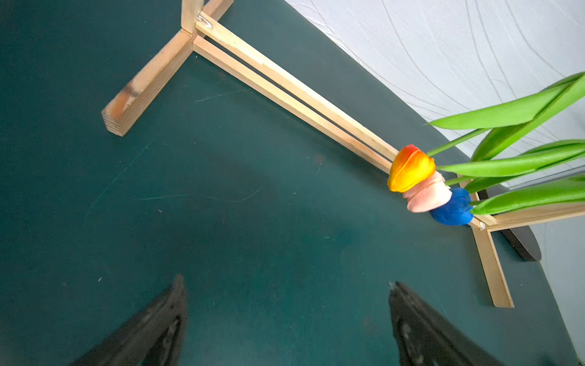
Pixel 339,49 appears at a camera distance of 435 millimetres.
Measured from the camera, pixel 347,265 is 235 millimetres away.
From where the picture was taken, pixel 362,144 is about 310 millimetres away.
The distance from the camera to pixel 263,123 exceeds that to pixel 348,320 by 42 millimetres.
